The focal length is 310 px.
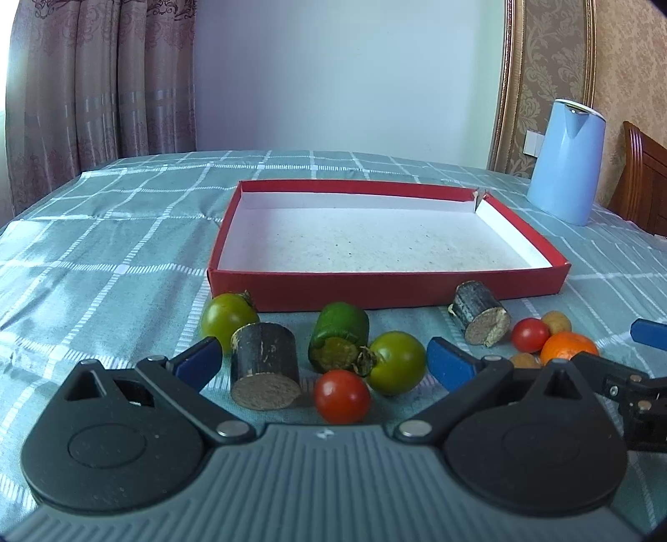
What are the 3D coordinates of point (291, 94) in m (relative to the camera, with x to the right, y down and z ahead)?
(-0.132, -0.656, 1.074)

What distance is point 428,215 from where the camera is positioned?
14.43 inches

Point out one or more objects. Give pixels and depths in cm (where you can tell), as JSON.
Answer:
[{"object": "red tomato", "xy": [342, 395], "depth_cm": 13.1}, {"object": "wooden chair", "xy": [643, 183]}, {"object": "shallow red tray", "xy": [387, 287], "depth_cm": 20.3}, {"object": "light blue jug", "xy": [562, 163], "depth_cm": 43.2}]

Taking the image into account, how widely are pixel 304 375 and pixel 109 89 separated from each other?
1015 millimetres

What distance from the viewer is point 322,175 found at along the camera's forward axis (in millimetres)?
485

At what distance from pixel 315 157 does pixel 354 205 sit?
28.4 cm

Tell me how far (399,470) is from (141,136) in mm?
1133

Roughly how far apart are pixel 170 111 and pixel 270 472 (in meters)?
1.360

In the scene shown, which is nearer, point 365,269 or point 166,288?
point 166,288

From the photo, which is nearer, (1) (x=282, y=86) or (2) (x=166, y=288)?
(2) (x=166, y=288)

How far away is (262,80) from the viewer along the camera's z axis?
3.469 feet

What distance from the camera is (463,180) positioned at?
0.562 metres

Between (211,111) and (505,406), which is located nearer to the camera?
(505,406)

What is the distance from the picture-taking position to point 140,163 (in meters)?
0.555

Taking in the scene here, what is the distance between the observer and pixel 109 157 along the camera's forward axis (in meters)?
0.745

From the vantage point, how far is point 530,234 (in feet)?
0.959

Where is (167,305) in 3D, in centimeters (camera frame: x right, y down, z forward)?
(-11.2, 2.9, 20.0)

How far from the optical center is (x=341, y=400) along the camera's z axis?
0.426ft
